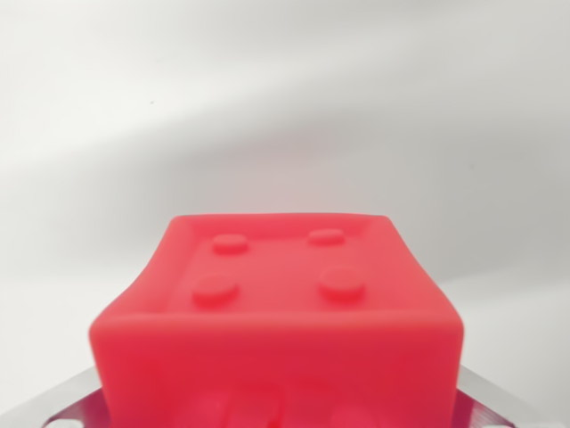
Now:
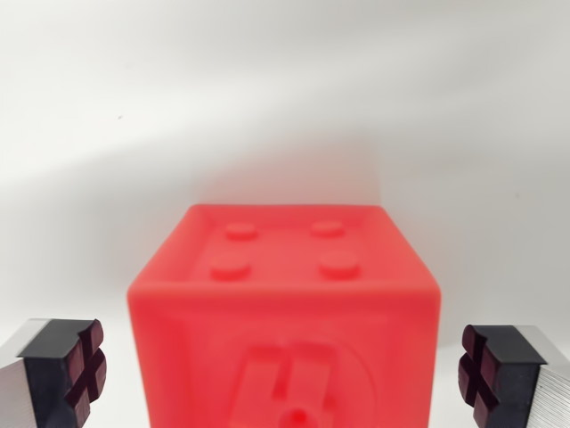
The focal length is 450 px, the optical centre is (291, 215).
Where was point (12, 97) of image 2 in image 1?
[63, 87]
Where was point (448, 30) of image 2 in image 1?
[415, 33]
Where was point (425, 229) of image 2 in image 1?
[399, 196]
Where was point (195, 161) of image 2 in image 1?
[211, 140]
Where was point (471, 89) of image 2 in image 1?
[434, 80]
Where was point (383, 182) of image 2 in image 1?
[364, 156]
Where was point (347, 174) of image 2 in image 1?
[335, 150]
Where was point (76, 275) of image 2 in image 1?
[112, 235]
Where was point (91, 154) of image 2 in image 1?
[127, 134]
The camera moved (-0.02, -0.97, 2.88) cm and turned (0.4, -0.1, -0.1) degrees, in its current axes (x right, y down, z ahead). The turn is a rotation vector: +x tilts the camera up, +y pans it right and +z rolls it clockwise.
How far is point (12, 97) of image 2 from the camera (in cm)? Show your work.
Match in image 1: (63, 87)
Lens distortion: small
Without the rotation = (63, 87) rotated by (-0.4, 0.1, 0.1) degrees = (65, 90)
Disparity in x = 65 − 12 = 53 px
Pixels from centre = 65 − 291 = -226 px
Depth = (focal length × move right − pixels from centre × move ahead) / disparity = (450 × (-0.02) − (-226) × 2.88) / 53 = (-9 − (-650.88)) / 53 = 641.88 / 53 = 12.1 cm
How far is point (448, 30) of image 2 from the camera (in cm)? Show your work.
Match in image 1: (415, 33)
Lens distortion: small
Without the rotation = (415, 33) rotated by (-0.4, 0.1, 0.1) degrees = (416, 37)
Disparity in x = 416 − 448 = -32 px
Pixels from centre = 416 − 291 = 125 px
Depth = (focal length × move right − pixels from centre × move ahead) / disparity = (450 × (-0.02) − 125 × 2.88) / (-32) = (-9 − 360) / (-32) = -369 / (-32) = 11.5 cm
